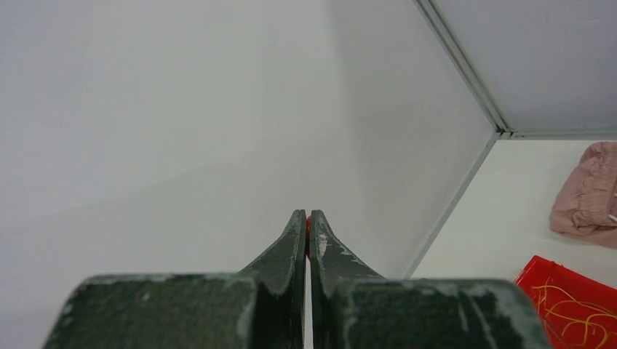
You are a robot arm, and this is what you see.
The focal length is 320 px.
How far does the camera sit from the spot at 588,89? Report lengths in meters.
0.689 meters

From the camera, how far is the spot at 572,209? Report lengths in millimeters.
564 millimeters

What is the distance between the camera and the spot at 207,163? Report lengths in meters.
0.587 meters

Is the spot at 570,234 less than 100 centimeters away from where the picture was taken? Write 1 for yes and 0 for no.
1

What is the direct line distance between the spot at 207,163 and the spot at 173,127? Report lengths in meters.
0.086 meters

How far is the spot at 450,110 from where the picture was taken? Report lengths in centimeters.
85.0 centimeters

